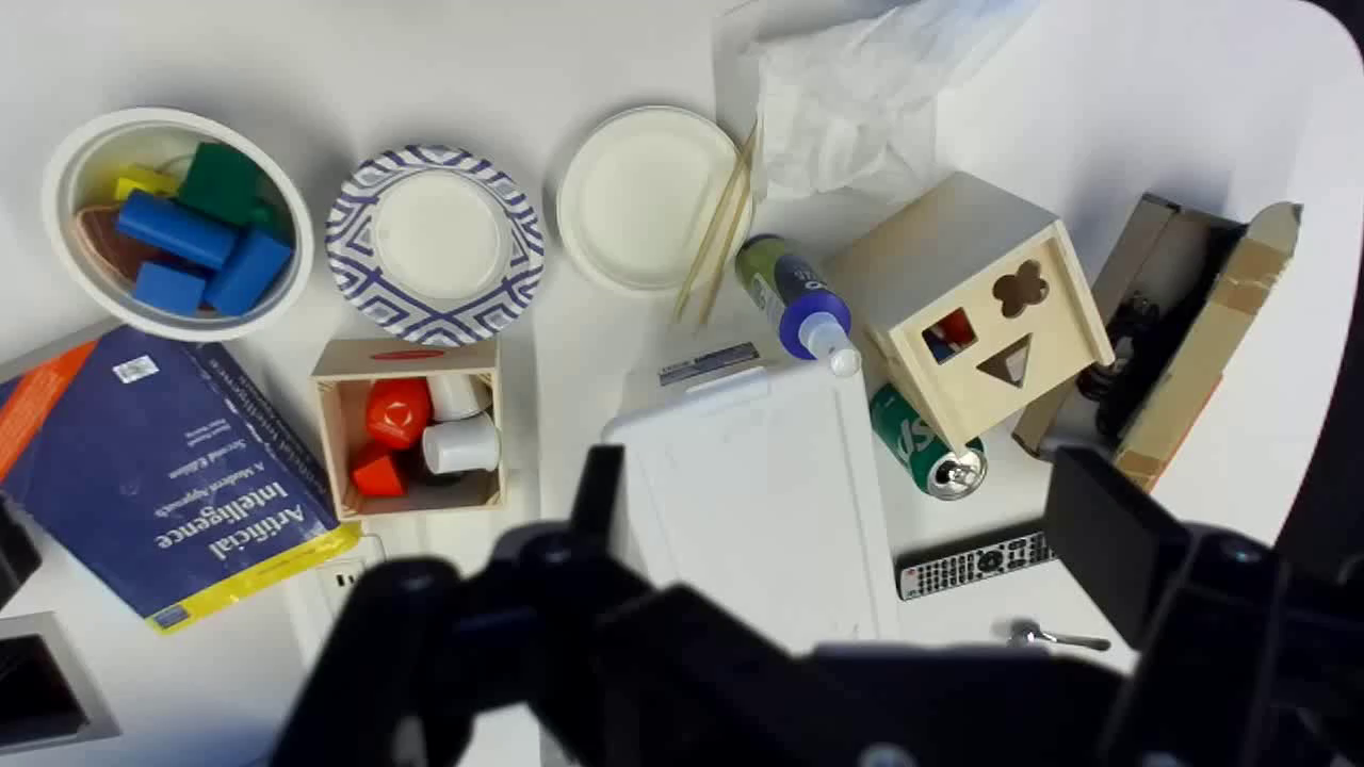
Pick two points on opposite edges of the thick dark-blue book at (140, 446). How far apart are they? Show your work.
Physical size ≈ 24.3 cm
Opposite edges: (79, 344), (235, 602)
Size in the image = sqrt((235 - 79)^2 + (602 - 344)^2) = 301 px
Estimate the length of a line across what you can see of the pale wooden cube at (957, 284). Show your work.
Physical size ≈ 18.9 cm
Opposite edges: (909, 205), (1030, 403)
Size in the image = sqrt((1030 - 909)^2 + (403 - 205)^2) = 232 px
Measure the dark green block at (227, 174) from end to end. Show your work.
Physical size ≈ 4.5 cm
Opposite edges: (210, 215), (238, 152)
Size in the image = sqrt((238 - 210)^2 + (215 - 152)^2) = 69 px
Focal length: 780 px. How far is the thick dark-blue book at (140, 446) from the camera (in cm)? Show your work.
Depth = focal length * physical size / size in the image = 780 * 24.3 / 301 = 63.0 cm
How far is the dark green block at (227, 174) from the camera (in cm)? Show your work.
Depth = focal length * physical size / size in the image = 780 * 4.5 / 69 = 50.9 cm
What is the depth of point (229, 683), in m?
0.773
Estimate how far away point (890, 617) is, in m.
0.742
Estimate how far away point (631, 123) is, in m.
0.585
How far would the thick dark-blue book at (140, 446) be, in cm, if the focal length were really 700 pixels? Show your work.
Depth = focal length * physical size / size in the image = 700 * 24.3 / 301 = 56.5 cm
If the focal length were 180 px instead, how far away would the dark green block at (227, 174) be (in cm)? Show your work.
Depth = focal length * physical size / size in the image = 180 * 4.5 / 69 = 11.7 cm
